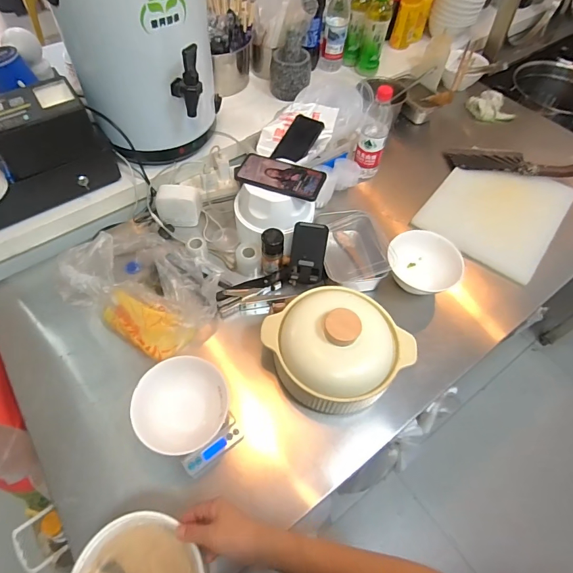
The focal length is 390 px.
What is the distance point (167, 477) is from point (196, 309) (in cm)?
28.9

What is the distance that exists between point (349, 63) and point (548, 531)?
5.560 ft

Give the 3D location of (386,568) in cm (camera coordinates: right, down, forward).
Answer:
(9.6, 27.5, 40.7)

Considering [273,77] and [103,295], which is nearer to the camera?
[103,295]

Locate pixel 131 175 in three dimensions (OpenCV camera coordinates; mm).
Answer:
(-351, -252, 856)

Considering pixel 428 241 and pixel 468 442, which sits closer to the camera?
pixel 428 241

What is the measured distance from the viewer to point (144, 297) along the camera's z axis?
0.637 meters

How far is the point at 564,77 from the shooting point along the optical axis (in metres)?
1.343

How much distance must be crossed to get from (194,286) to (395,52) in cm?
101.7

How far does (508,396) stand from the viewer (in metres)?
1.573

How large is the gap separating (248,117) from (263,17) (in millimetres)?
252

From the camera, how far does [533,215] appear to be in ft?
2.888

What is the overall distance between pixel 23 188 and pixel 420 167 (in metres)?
1.049

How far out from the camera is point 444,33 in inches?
42.15

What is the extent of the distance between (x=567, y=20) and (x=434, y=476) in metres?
1.640

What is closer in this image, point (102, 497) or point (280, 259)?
point (102, 497)

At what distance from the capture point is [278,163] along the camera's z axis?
77.9cm

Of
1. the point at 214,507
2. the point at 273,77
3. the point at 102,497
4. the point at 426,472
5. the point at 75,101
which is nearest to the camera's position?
the point at 214,507

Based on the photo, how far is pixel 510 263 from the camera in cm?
86.3

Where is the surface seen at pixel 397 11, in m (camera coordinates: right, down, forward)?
(0.336, -0.837, 1.172)

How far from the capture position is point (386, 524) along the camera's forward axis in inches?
54.23

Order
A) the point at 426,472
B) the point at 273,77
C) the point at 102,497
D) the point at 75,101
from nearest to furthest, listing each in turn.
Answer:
1. the point at 102,497
2. the point at 75,101
3. the point at 273,77
4. the point at 426,472

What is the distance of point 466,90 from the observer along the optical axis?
125.1cm
